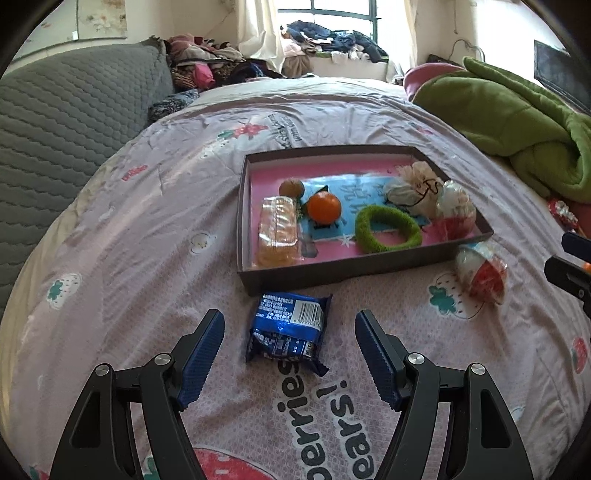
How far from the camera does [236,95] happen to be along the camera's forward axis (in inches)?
35.61

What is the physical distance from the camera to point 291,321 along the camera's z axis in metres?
0.17

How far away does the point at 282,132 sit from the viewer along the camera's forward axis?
446 mm

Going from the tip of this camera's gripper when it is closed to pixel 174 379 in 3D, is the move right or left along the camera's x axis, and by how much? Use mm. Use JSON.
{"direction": "left", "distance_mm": 43}

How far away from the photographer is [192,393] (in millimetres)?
69

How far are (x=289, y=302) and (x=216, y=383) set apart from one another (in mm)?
89

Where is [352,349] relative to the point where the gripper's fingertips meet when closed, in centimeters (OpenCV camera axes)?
(4.8, 4.1, 3.4)

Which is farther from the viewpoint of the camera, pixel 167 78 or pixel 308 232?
pixel 167 78

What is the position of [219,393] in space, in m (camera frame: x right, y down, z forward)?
(-0.056, 0.107, 0.145)

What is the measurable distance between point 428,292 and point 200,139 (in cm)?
53.7

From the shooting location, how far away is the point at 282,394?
0.480 feet

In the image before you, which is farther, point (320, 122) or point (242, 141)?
point (320, 122)

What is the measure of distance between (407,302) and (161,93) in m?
1.54

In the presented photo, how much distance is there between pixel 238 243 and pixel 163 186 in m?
0.24

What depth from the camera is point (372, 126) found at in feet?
1.52

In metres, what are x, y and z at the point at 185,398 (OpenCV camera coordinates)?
(-0.037, 0.051, 0.062)

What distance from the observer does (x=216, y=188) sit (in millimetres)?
322

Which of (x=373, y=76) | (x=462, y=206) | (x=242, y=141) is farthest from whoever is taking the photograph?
(x=373, y=76)

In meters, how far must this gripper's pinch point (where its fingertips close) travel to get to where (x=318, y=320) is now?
0.04

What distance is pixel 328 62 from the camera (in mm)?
1924

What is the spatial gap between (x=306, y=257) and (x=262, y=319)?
3.45 inches

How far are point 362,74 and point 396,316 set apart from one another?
2996 millimetres

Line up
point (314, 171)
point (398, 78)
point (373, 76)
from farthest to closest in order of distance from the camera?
point (373, 76) > point (398, 78) > point (314, 171)

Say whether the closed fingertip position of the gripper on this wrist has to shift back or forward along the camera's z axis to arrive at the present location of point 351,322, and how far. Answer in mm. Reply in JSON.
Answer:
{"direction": "forward", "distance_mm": 50}

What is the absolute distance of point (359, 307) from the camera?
7.46 inches

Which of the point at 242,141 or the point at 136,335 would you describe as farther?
the point at 242,141

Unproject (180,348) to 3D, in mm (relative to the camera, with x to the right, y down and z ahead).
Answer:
(-46, 40, 81)
